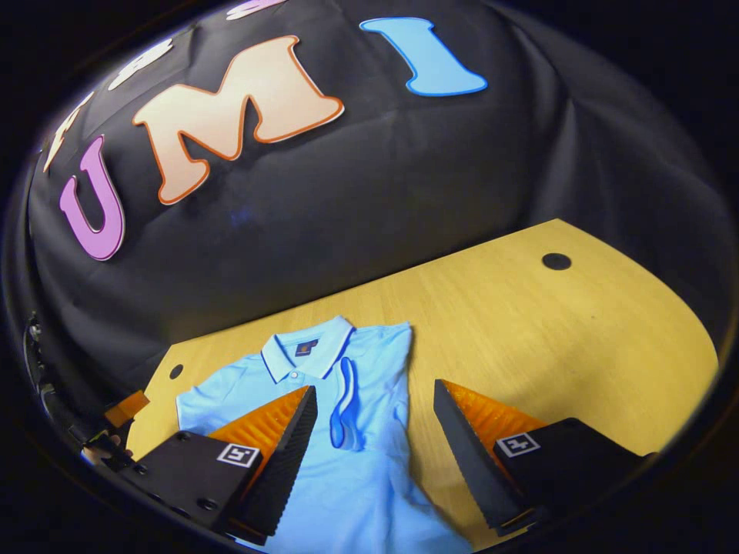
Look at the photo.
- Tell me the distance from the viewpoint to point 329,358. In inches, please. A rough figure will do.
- 13 inches.
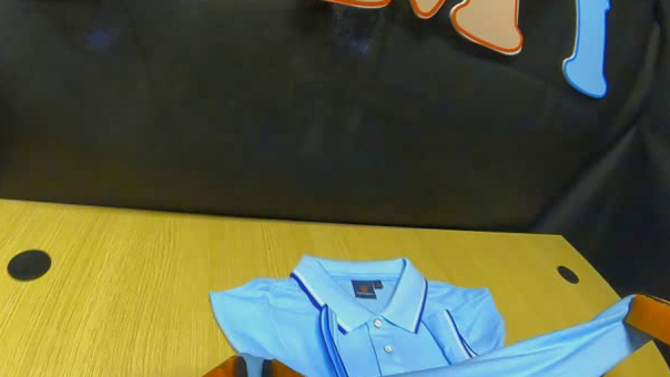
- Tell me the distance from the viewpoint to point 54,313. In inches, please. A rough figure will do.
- 9 inches.
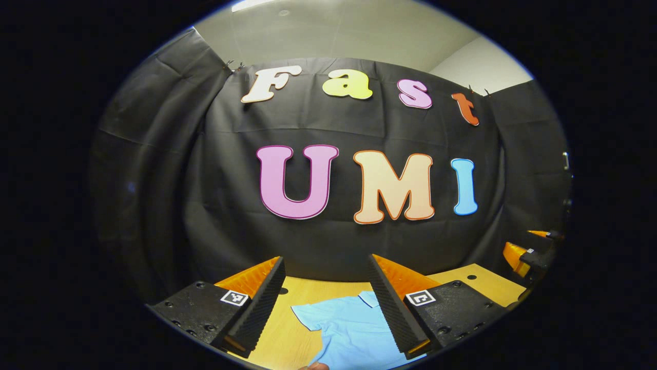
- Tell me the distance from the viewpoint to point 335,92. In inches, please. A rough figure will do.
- 27 inches.
